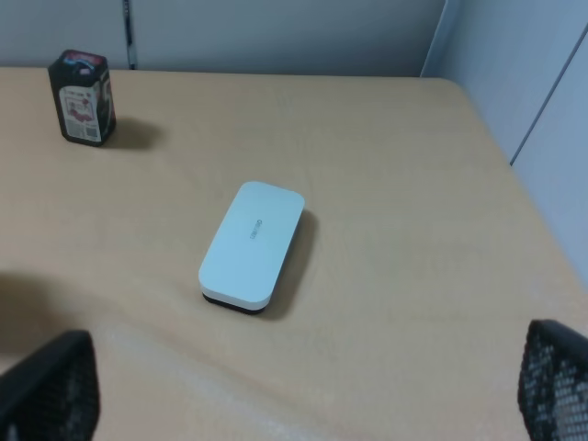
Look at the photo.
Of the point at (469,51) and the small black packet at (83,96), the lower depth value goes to the small black packet at (83,96).
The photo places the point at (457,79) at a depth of 73 cm.
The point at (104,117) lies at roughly 54 cm from the camera.
